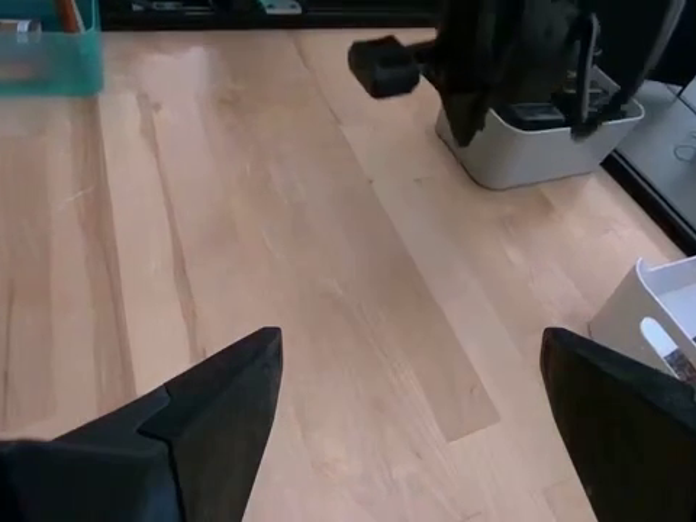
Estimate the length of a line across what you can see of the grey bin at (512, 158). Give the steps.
Actual size ≈ 18.6 cm
Edges: (452, 152), (620, 141)
Size in pixels = √((620 - 452)² + (152 - 141)²) = 168 px
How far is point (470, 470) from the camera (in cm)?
31.7
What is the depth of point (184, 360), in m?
0.328
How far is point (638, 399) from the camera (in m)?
0.073
